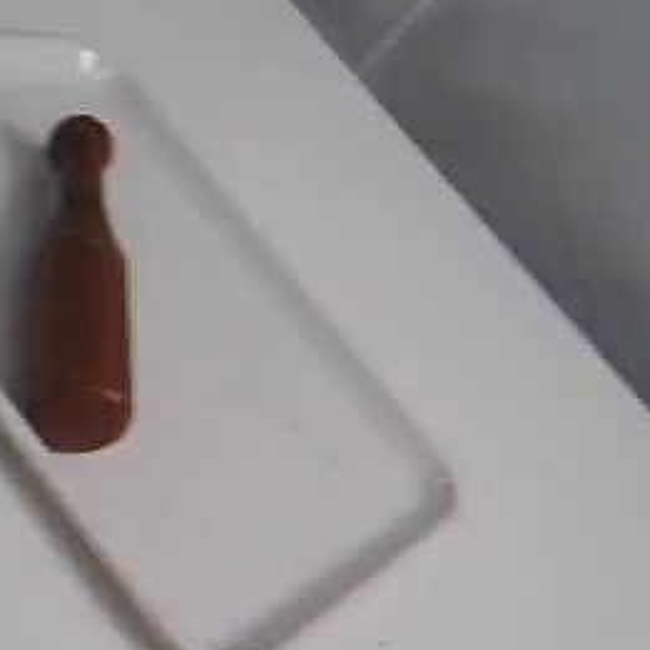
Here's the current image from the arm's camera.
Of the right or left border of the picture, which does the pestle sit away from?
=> Right
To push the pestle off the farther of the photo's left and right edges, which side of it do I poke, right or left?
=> Left
